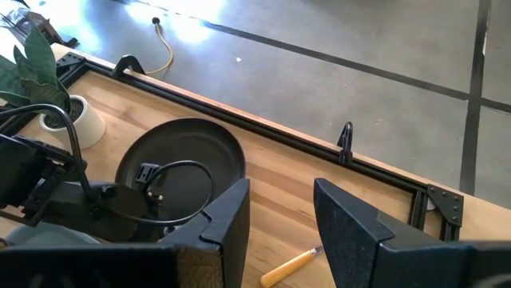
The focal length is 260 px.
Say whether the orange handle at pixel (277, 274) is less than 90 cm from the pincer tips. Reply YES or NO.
YES
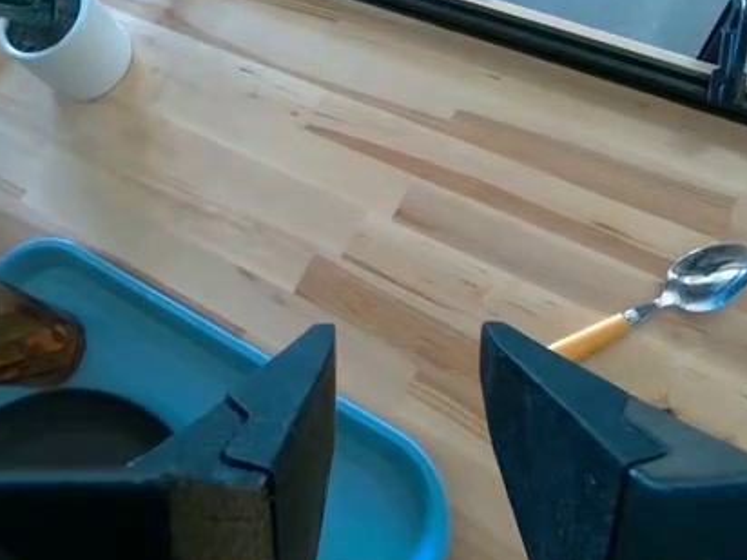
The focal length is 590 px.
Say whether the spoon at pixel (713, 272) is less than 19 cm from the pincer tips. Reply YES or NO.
NO
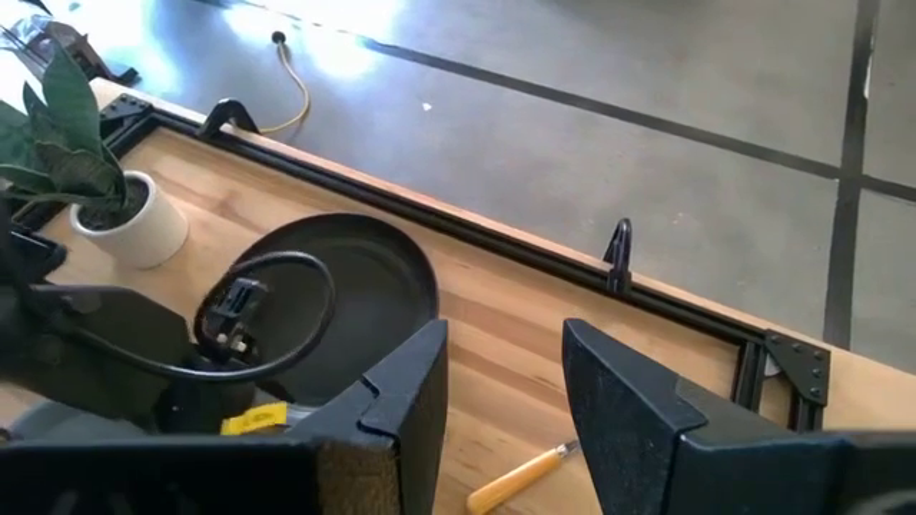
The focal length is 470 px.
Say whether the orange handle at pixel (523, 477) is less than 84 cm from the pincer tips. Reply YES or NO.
YES
